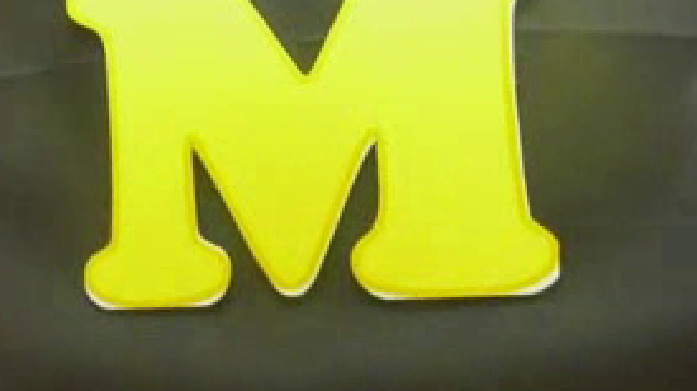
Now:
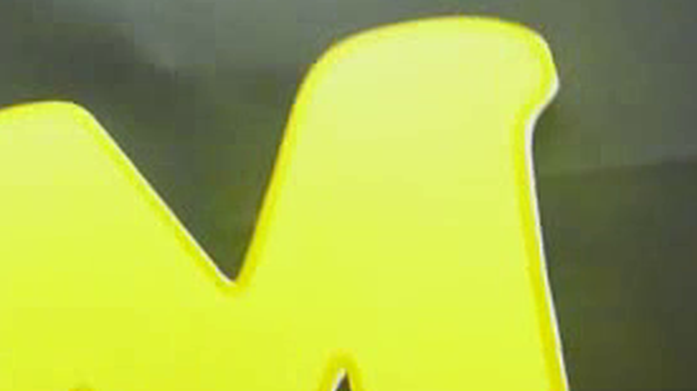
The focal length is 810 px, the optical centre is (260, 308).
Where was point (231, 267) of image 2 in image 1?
[305, 67]
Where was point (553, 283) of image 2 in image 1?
[519, 102]
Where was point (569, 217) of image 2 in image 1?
[534, 60]
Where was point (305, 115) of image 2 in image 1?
out of view
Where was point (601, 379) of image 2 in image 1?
[548, 172]
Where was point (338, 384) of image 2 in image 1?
[368, 151]
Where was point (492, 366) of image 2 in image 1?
[472, 152]
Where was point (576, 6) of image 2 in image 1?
out of view
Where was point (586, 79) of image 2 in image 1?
out of view
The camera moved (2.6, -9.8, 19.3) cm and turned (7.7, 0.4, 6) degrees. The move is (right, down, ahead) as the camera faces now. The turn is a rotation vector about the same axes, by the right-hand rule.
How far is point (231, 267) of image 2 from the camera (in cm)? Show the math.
In image 1: (305, 67)
Lens distortion: too large to triangulate
Depth ≈ 40.1 cm
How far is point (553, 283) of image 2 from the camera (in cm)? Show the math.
In image 1: (519, 102)
Lens distortion: too large to triangulate
Depth ≈ 38.0 cm
